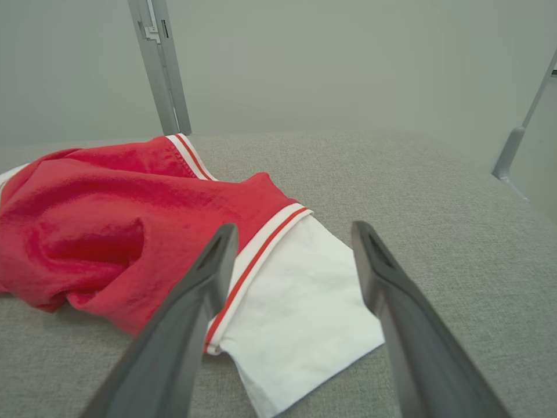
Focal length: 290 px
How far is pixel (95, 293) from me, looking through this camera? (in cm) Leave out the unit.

17.7

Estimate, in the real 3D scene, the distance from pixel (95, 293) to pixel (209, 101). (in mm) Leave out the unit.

644

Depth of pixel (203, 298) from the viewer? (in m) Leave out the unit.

0.078

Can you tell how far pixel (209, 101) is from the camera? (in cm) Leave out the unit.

73.0

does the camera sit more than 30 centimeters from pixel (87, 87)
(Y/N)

Y.

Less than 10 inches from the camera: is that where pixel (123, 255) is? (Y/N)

Y.

